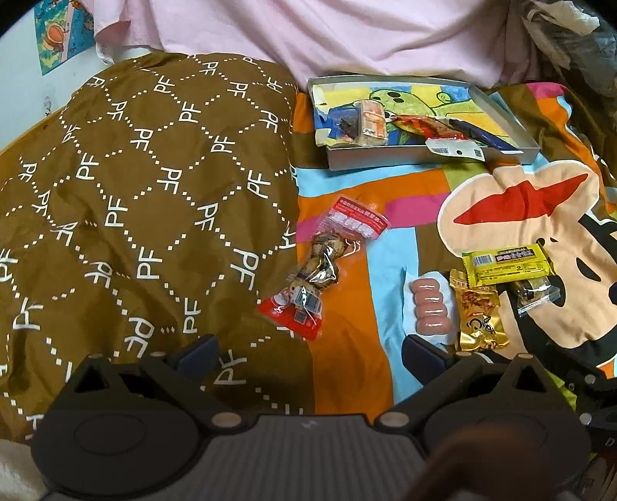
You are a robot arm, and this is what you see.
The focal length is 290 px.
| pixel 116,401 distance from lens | 57 millimeters |
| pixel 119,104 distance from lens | 266 millimeters |
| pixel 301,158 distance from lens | 372 millimeters |
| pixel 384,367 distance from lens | 224 millimeters |
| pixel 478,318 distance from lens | 240 millimeters |
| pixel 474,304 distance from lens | 254 millimeters |
